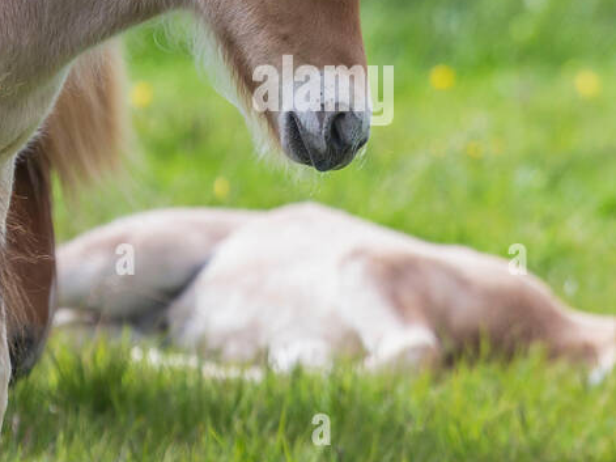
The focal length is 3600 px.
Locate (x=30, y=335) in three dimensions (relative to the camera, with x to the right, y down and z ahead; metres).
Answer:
(-0.79, 0.30, 10.27)

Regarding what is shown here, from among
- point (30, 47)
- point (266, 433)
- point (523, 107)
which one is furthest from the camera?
point (523, 107)

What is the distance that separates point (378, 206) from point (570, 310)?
213cm

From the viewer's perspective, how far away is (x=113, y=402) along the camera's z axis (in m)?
10.4

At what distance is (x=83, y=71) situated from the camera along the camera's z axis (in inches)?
368

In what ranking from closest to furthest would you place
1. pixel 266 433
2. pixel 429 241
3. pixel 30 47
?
1. pixel 30 47
2. pixel 266 433
3. pixel 429 241

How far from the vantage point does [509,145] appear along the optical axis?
55.3 feet

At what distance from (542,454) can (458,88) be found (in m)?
9.29

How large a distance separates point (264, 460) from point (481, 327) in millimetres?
3202

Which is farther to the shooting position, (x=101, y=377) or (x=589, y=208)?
(x=589, y=208)

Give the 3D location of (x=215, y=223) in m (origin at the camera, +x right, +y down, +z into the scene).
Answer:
(-0.36, -0.03, 14.15)

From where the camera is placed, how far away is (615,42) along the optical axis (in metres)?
20.7

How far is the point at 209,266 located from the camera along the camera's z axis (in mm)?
13688

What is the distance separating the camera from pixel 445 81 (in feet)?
62.5

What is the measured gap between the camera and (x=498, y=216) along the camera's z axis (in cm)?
1527

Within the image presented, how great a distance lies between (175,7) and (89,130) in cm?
273

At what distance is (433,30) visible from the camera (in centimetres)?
2060

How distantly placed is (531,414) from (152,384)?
1.13 m

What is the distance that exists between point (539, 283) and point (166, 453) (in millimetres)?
3770

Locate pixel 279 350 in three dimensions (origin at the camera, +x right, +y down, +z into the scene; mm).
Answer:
(-101, 420, 12708)

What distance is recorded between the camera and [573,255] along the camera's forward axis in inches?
580

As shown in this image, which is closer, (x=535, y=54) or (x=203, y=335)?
(x=203, y=335)

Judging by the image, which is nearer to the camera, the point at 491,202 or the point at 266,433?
the point at 266,433
